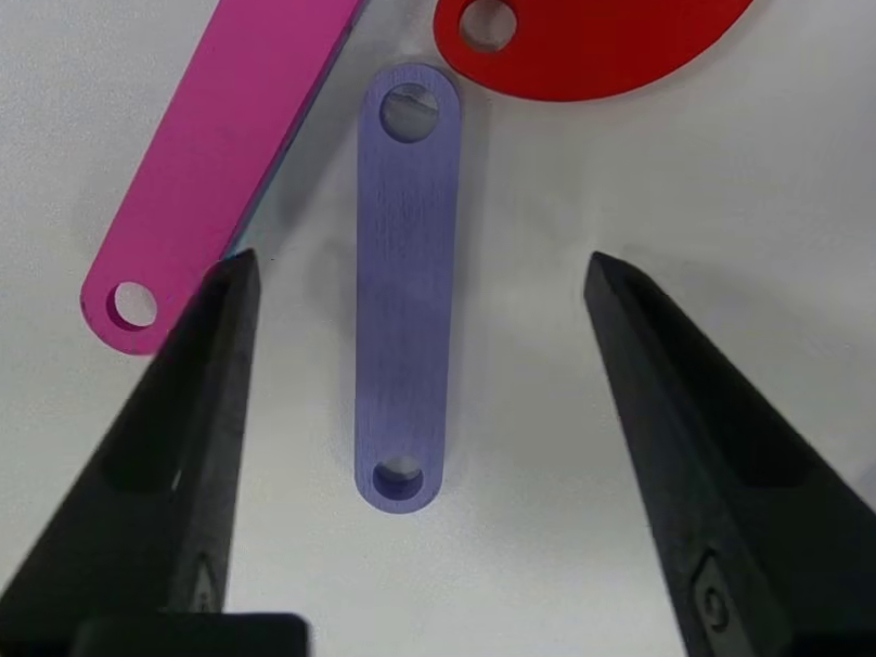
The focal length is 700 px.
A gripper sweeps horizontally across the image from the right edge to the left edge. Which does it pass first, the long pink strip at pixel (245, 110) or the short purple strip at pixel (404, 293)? the short purple strip
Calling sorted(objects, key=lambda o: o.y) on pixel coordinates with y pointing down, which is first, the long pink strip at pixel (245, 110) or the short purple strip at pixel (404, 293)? the long pink strip
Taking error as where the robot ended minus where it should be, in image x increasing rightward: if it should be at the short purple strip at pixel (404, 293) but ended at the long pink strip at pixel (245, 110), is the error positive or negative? negative
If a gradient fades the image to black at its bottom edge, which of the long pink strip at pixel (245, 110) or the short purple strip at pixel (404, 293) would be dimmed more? the short purple strip
